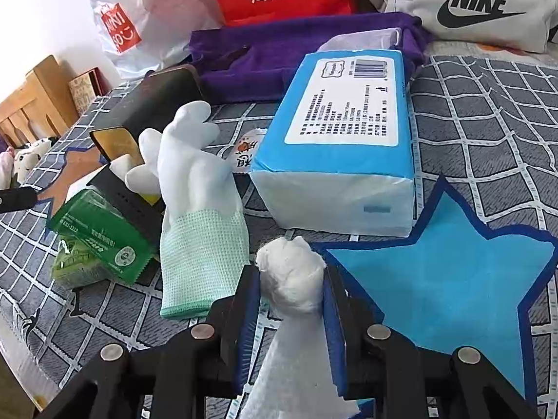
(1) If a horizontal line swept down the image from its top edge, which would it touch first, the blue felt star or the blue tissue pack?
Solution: the blue tissue pack
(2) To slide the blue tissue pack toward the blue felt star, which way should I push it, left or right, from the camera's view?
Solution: right
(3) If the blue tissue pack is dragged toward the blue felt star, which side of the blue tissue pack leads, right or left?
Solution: right
